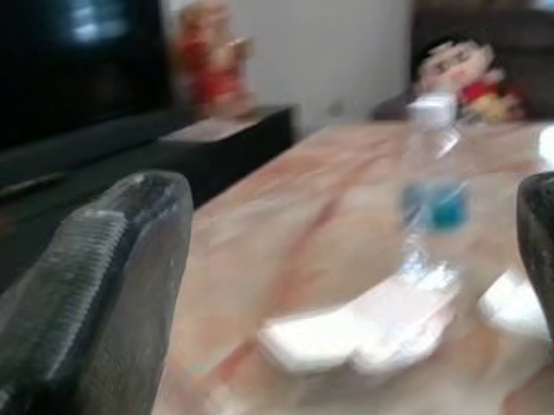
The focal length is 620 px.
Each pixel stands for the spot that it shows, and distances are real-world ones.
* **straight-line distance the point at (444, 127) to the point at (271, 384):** 0.205 metres
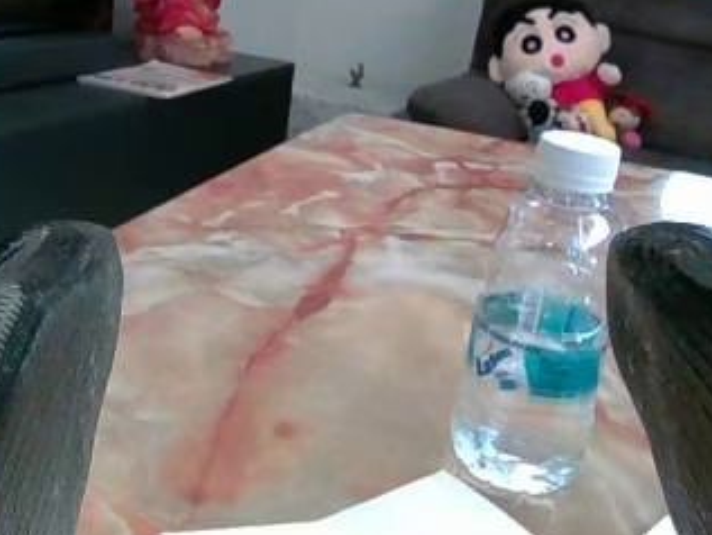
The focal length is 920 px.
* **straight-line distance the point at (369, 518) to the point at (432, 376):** 0.132 metres
